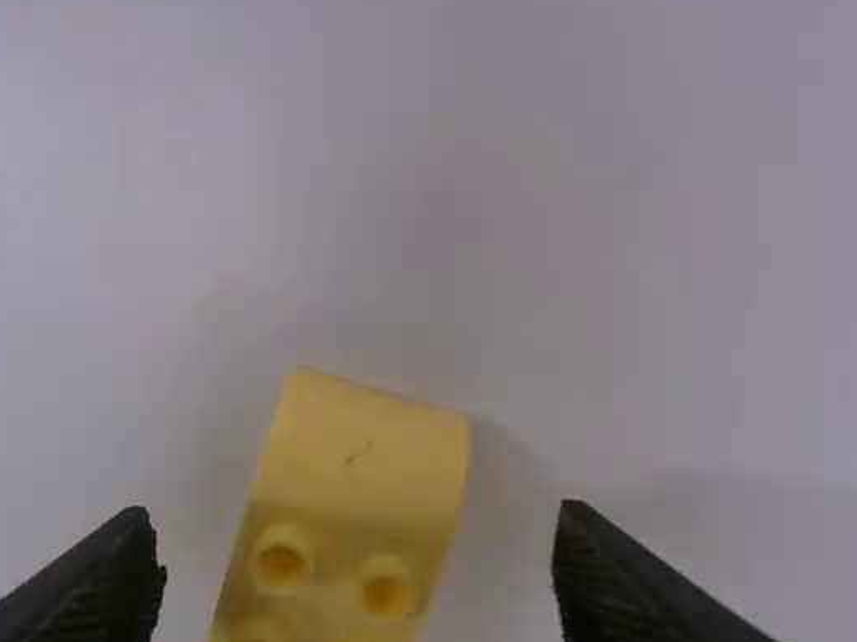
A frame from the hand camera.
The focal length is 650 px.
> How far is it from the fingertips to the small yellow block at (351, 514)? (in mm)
6
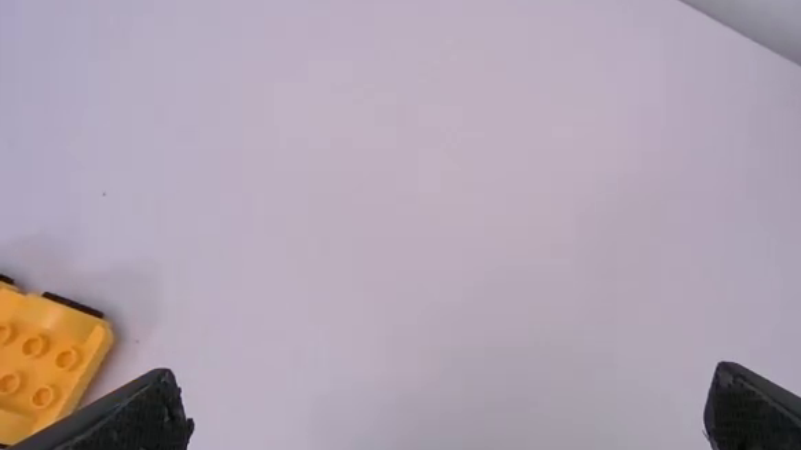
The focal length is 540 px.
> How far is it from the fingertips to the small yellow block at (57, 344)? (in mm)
217
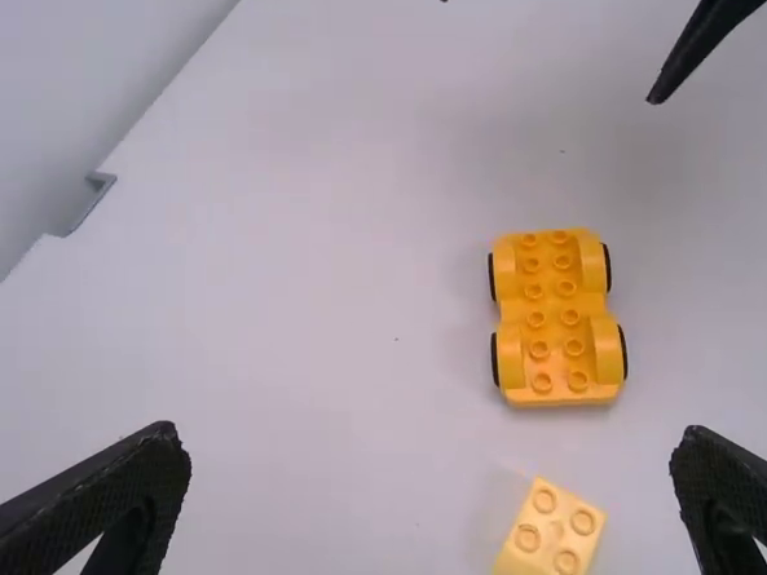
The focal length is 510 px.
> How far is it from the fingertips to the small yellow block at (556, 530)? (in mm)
133
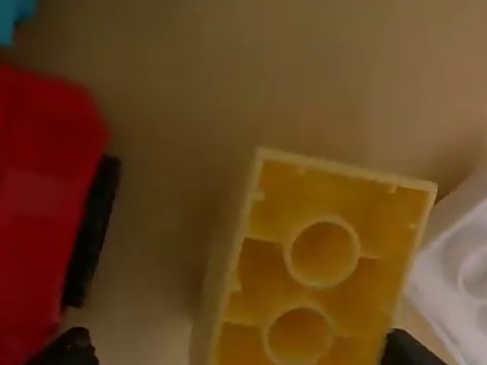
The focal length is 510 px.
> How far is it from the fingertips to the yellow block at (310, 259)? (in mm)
25
